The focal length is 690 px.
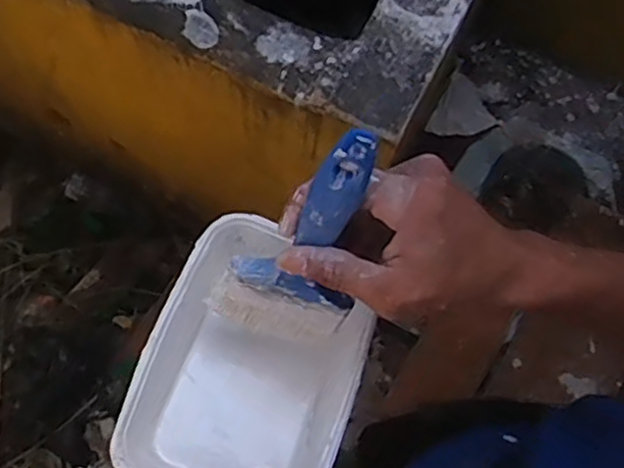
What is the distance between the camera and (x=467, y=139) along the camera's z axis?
153.2 centimetres

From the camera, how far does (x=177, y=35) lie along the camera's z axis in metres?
0.780

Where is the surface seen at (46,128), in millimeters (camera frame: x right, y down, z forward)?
(-519, -207, 1343)

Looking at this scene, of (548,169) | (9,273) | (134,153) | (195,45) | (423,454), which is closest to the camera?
(423,454)

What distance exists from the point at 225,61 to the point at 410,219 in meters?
0.506

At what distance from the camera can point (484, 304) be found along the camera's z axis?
351 mm

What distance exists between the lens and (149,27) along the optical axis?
787 mm

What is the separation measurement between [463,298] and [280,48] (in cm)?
50.7

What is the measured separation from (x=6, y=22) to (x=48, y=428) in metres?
0.750

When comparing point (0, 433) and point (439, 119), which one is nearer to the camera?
point (0, 433)

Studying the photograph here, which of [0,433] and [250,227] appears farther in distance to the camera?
[0,433]

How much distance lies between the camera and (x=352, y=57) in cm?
77.0

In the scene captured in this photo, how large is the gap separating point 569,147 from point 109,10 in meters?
1.123

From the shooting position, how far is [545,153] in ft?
5.059

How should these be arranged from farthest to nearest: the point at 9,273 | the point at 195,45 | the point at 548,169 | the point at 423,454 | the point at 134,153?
1. the point at 548,169
2. the point at 9,273
3. the point at 134,153
4. the point at 195,45
5. the point at 423,454

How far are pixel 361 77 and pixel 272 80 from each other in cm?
9.8

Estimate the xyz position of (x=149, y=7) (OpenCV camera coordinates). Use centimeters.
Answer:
(-18.4, -25.8, 78.5)

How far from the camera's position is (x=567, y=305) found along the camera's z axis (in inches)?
14.35

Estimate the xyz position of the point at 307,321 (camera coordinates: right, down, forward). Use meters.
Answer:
(-0.003, 0.053, 0.412)

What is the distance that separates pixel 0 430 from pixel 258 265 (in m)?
1.123

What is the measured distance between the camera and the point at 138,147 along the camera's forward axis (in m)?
1.207

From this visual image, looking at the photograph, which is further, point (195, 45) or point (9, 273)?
point (9, 273)

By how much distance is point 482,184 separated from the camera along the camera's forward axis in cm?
153.2
